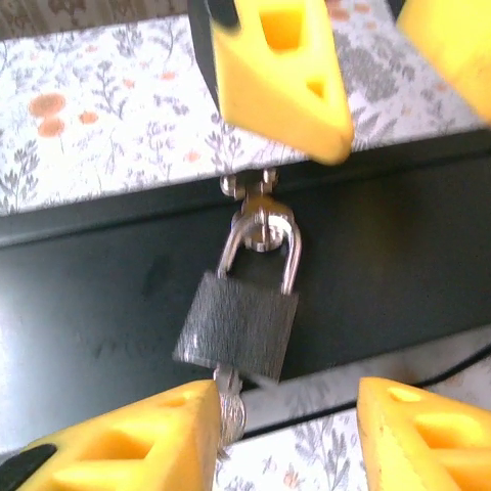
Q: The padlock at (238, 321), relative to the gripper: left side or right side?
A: I'm going with left.
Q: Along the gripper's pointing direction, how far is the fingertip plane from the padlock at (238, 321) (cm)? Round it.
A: 3 centimetres or so.
